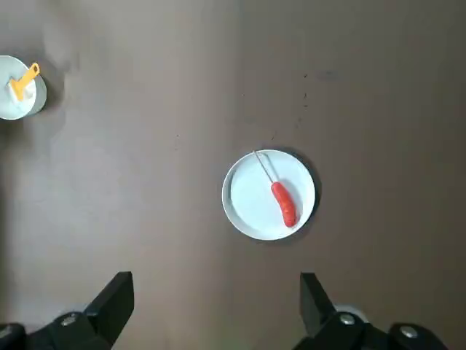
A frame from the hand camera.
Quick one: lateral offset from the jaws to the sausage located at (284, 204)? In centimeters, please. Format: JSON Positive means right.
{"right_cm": 10.5}
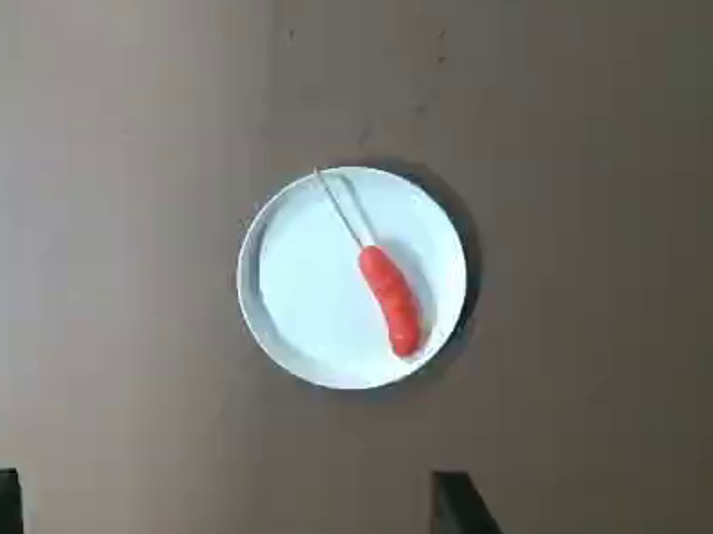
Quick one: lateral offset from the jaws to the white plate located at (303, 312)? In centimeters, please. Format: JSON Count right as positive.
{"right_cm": 3.5}
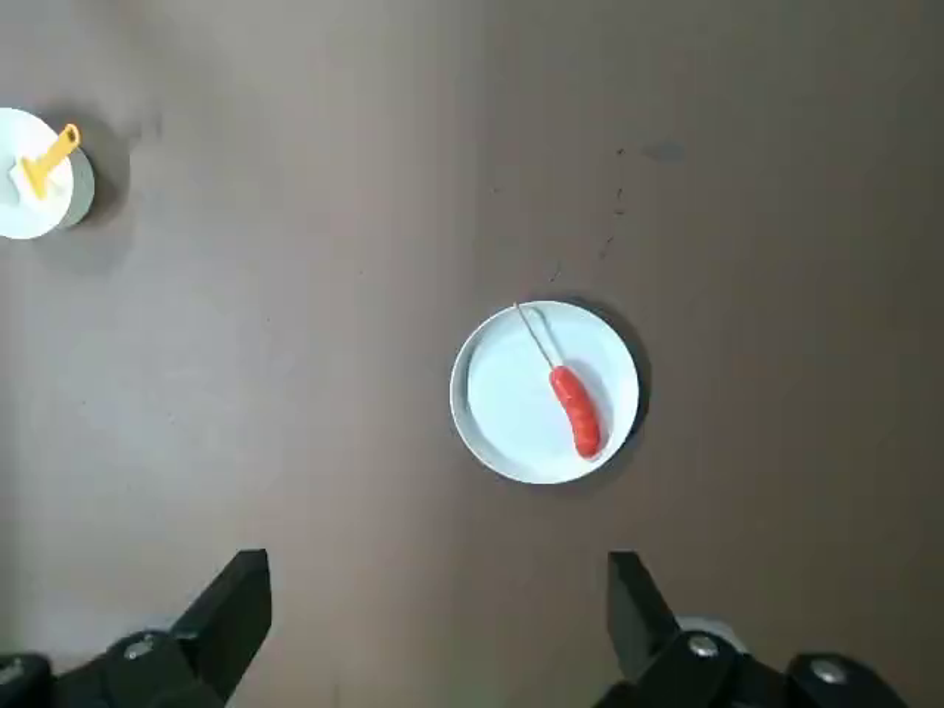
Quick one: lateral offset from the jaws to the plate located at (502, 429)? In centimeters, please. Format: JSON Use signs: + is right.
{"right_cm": 3.6}
